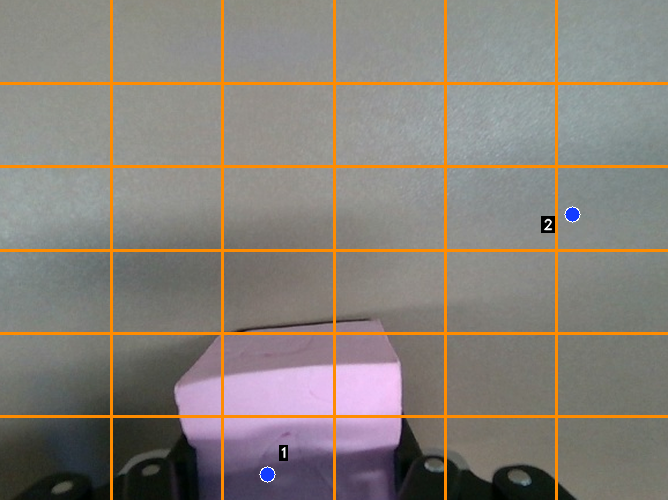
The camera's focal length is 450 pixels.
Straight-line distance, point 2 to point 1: 150 mm.
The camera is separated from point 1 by 124 mm.
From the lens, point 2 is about 181 mm away.
